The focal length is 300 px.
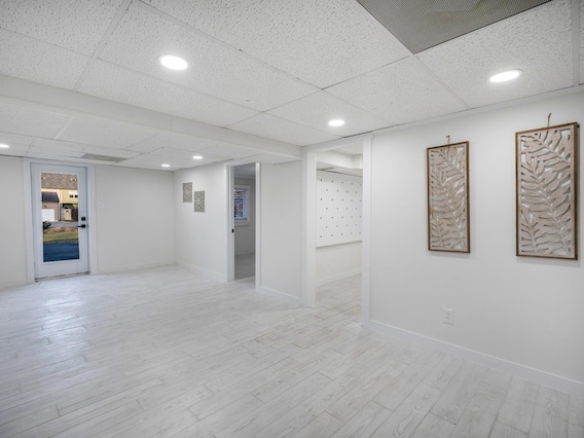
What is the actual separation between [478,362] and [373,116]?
7.88ft

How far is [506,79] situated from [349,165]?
3.03 metres

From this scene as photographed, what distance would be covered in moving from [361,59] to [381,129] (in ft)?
5.22

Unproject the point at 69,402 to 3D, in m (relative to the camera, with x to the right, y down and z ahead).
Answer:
(-1.57, 1.30, 2.02)

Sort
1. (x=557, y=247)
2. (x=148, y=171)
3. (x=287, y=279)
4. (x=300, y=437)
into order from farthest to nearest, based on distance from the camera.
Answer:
(x=148, y=171)
(x=287, y=279)
(x=557, y=247)
(x=300, y=437)

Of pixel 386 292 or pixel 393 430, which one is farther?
pixel 386 292

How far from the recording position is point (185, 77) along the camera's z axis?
6.41 feet

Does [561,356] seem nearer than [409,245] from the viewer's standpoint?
Yes

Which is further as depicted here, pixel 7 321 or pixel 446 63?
pixel 7 321

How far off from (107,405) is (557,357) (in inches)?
132

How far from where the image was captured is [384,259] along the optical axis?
10.8ft

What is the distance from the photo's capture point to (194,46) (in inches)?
62.1

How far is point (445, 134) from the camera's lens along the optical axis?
113 inches

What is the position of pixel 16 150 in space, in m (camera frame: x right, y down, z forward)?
(-3.92, -0.97, 4.04)

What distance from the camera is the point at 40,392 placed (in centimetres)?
211

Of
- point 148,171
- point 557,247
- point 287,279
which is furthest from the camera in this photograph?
point 148,171

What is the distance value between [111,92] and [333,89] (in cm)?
168

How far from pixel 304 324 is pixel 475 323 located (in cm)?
171

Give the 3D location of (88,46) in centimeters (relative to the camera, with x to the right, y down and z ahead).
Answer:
(-111, -94, 156)

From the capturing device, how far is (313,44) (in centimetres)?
159

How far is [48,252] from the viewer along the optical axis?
557 cm

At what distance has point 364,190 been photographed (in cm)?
339

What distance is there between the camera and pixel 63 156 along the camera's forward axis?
15.1ft
